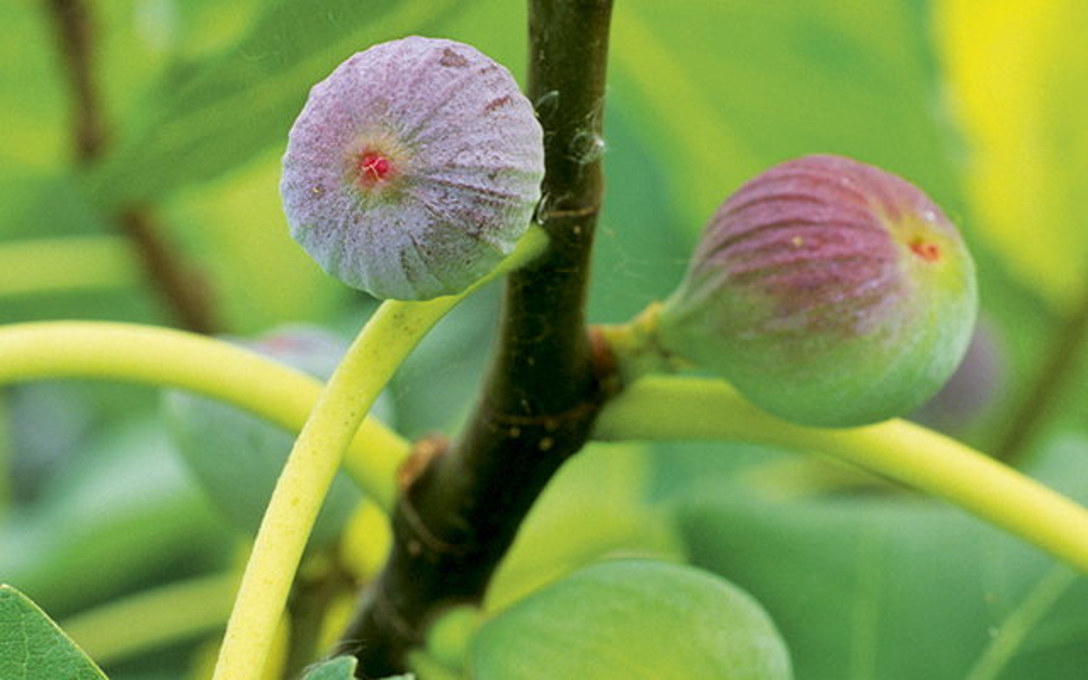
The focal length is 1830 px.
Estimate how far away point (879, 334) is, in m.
0.248
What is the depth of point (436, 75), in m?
0.221
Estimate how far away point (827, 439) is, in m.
0.271
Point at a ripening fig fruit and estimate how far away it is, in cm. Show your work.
Pixel: (827, 294)
Edges: (663, 305), (976, 291)
Span in pixels = √((976 - 663)² + (305 - 291)²) = 313 px
Actual span ≈ 4.3 cm
Distance = focal length · actual span / span in pixels = 1830 · 4.3 / 313 = 25.1 cm
